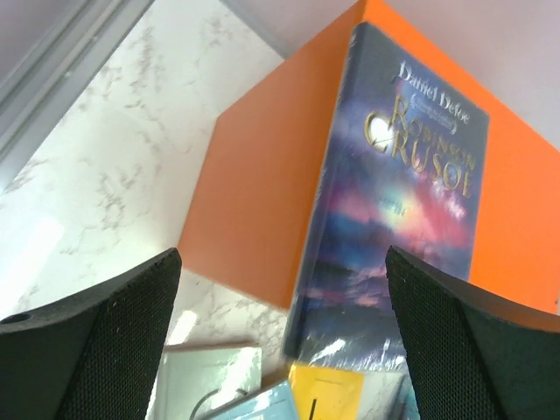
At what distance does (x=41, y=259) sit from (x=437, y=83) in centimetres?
48.5

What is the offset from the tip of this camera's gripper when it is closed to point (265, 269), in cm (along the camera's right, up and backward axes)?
(-1.3, -2.4, -10.6)

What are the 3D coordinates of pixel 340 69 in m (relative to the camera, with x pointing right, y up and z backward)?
(0.040, 0.103, -0.247)

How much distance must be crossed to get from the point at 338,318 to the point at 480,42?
0.440 m

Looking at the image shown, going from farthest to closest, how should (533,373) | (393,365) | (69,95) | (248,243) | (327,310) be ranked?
(69,95)
(248,243)
(393,365)
(327,310)
(533,373)

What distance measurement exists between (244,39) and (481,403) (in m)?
0.620

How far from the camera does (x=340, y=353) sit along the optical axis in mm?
201

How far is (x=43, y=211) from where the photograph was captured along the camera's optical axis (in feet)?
1.422

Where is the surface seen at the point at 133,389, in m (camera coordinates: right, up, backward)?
(-0.047, -0.055, -0.104)

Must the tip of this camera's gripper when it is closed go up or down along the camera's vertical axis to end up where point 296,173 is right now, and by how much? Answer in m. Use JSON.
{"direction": "up", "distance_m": 0.047}

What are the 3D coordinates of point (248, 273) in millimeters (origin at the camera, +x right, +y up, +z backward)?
(-30, -50, -280)

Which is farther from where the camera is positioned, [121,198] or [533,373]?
[121,198]

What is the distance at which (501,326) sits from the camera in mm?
69

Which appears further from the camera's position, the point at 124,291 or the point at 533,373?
the point at 124,291

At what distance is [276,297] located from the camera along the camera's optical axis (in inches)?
9.00

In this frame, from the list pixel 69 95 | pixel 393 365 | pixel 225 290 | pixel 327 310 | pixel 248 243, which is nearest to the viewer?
pixel 327 310

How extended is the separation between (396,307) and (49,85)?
50.5cm

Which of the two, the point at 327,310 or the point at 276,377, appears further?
the point at 276,377

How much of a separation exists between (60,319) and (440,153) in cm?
25.5

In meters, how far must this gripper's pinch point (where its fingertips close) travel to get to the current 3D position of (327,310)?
0.067

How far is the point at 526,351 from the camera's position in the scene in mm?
62

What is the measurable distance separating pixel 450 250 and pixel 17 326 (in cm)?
26.0

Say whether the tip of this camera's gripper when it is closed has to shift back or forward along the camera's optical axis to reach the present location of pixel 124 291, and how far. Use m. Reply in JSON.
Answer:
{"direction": "back", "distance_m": 0.050}

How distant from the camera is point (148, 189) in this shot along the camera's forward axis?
1.632 feet

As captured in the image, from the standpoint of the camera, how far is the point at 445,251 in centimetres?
25.5

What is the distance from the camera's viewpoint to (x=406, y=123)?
238 millimetres

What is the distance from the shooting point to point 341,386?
0.595 meters
